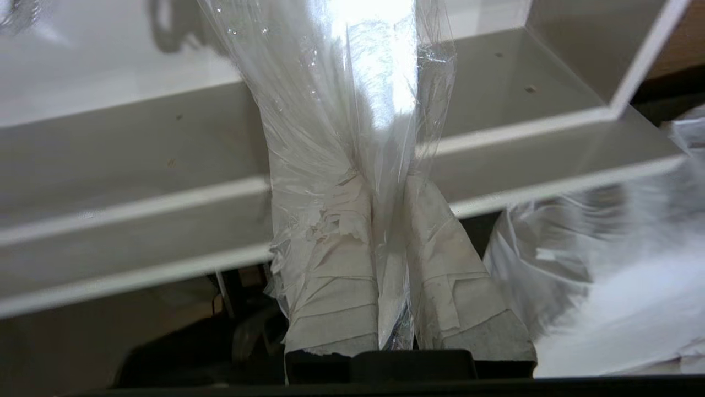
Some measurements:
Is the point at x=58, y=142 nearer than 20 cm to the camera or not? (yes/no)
no
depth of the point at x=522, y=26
~37.8 cm
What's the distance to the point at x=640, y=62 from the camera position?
~26.6 cm
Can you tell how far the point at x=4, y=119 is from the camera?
~35.4 cm
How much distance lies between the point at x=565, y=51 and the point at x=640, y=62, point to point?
~7.5 cm
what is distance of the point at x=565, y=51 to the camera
~33.0 cm
